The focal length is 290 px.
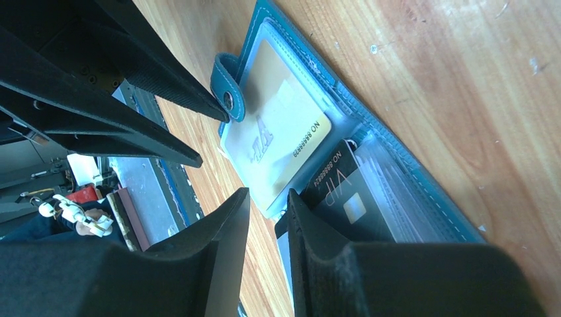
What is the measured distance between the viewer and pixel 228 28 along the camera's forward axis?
164 millimetres

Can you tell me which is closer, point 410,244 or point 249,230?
point 410,244

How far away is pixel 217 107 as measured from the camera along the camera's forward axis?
163mm

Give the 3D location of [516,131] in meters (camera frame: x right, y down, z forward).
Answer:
(0.064, -0.007, 0.076)

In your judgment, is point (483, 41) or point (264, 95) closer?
point (483, 41)

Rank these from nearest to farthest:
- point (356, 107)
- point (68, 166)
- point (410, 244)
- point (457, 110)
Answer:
point (410, 244) → point (457, 110) → point (356, 107) → point (68, 166)

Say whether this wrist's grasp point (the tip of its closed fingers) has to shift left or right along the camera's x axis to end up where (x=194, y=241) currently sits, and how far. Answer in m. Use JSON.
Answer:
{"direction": "left", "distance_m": 0.017}

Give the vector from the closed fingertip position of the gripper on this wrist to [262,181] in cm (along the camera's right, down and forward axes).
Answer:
(-0.3, -0.6, 1.3)

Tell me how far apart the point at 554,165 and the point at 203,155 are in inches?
8.98

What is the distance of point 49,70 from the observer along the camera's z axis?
0.379ft

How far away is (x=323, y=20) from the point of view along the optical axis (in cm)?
11.2

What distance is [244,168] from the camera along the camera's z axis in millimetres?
175

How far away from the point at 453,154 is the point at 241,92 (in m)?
0.098

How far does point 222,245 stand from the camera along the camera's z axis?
81mm

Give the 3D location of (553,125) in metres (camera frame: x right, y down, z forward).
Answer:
(0.068, -0.008, 0.070)

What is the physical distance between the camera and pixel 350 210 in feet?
0.358

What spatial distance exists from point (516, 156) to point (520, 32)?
0.032 m

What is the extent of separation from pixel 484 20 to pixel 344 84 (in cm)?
4.9

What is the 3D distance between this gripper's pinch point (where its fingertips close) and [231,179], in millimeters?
81

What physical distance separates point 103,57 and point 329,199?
15.3cm

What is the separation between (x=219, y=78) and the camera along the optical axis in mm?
150

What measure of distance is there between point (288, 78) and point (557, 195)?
94mm

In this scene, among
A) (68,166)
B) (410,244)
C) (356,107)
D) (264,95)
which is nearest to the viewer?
(410,244)

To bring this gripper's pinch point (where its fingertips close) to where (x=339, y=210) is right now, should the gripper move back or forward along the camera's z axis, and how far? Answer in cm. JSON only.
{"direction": "back", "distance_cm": 3.4}

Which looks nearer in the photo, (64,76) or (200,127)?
(64,76)

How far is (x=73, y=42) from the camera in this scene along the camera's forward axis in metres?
0.147

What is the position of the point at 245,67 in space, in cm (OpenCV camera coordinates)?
(-1.6, -4.6, 14.5)
